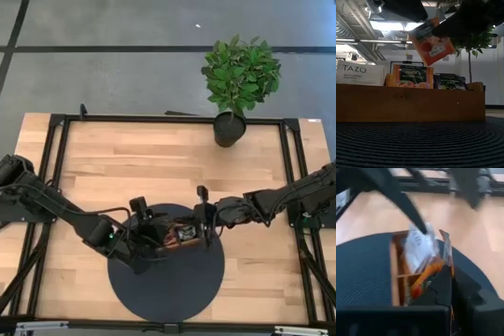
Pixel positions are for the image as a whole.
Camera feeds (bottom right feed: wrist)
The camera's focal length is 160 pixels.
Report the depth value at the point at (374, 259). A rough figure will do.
The camera is 0.33 meters from the point at (374, 259).
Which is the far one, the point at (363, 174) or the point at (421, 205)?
Looks like the point at (421, 205).
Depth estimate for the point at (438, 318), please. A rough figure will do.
Roughly 0.03 meters from the viewpoint.
